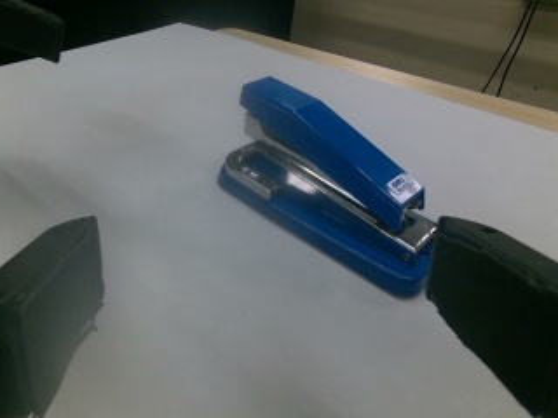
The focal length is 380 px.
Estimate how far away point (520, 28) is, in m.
1.099
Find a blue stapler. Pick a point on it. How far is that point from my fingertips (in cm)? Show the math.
Where the fingertips would meet: at (259, 230), depth ≈ 11.2 cm
Blue stapler: at (313, 176), depth ≈ 20.2 cm
Ahead = object depth - fingertip depth = 20.2 - 11.2 = 9.0 cm
Right of the fingertips ≈ 3.6 cm
Down from the fingertips ≈ -2.3 cm
Distance = sqrt(ahead^2 + right^2 + down^2) = sqrt(9.0^2 + 3.6^2 + (-2.3)^2) = 10.0 cm
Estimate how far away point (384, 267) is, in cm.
17.3
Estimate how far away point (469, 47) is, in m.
1.194
